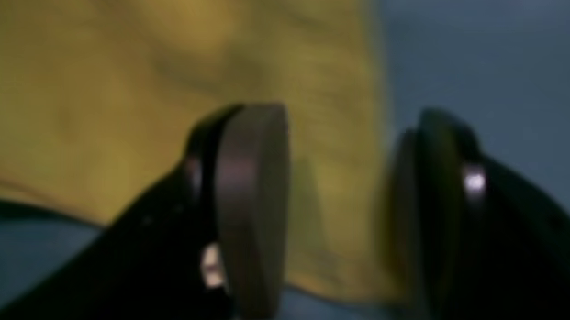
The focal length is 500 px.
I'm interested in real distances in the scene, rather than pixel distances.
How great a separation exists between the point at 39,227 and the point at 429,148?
150 mm

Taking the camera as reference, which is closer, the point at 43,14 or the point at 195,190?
the point at 195,190

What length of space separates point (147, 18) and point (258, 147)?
0.086 meters

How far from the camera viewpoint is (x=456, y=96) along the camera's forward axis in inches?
4.24

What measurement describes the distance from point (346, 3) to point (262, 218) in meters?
0.061

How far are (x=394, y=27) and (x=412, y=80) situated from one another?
13 mm

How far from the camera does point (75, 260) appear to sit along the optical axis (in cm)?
7.6

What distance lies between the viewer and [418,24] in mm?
113

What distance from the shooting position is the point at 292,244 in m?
0.133

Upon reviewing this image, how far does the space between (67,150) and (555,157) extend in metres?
0.149

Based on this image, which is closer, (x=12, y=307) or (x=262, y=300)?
(x=12, y=307)

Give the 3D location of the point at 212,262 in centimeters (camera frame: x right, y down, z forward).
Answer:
(-1.3, 1.9, 9.2)

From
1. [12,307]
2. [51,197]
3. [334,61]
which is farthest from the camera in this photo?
[51,197]

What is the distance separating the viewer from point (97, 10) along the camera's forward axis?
0.170 metres

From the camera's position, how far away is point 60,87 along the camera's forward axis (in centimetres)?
18.1

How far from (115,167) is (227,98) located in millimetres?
48

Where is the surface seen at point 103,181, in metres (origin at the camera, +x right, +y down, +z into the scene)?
(-0.057, 0.007, 0.169)

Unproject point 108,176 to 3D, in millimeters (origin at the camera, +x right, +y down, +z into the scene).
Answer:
(-55, 5, 169)

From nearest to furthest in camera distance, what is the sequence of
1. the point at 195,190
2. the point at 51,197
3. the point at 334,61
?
the point at 195,190, the point at 334,61, the point at 51,197

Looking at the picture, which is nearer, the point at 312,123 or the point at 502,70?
the point at 502,70

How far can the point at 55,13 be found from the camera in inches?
7.13

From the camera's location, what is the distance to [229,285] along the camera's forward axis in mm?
92

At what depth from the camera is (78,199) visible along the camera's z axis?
0.563 ft
